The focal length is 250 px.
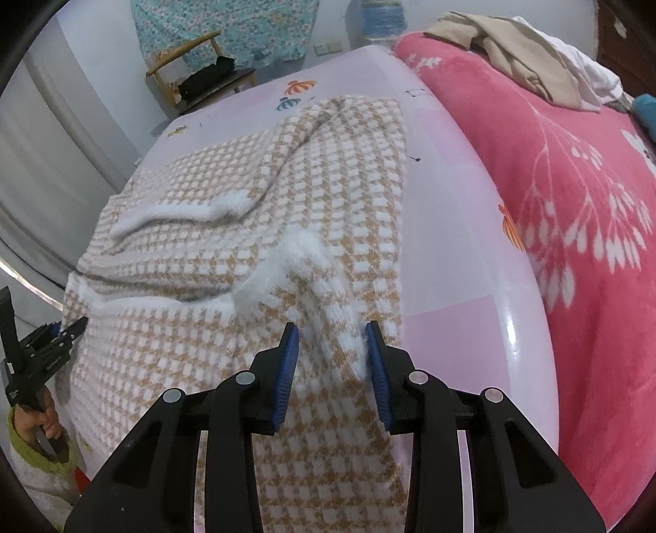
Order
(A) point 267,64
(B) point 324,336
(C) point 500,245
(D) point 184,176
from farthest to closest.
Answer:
1. (A) point 267,64
2. (D) point 184,176
3. (C) point 500,245
4. (B) point 324,336

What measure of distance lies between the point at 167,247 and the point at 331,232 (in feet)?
0.48

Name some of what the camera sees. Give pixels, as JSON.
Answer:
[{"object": "red flowered blanket", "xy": [574, 185]}]

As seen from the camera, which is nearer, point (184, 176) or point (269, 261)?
point (269, 261)

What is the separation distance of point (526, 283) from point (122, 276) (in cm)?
30.2

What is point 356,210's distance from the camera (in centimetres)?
14.7

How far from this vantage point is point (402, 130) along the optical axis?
6.81 inches

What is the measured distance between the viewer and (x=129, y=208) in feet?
0.73

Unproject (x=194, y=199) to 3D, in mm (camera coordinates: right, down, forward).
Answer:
(-121, -60, 187)

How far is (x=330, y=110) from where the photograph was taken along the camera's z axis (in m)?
0.20

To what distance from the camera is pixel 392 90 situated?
249 mm

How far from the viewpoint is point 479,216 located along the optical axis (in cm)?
14.4

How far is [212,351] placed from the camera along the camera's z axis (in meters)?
0.14

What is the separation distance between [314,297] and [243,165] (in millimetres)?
149

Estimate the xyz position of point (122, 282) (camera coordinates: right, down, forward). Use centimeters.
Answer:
(-20.8, 1.2, 18.1)

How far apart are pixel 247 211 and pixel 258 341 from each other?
9.3 centimetres

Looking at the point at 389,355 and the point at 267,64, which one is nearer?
the point at 389,355

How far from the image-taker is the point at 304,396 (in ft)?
0.38
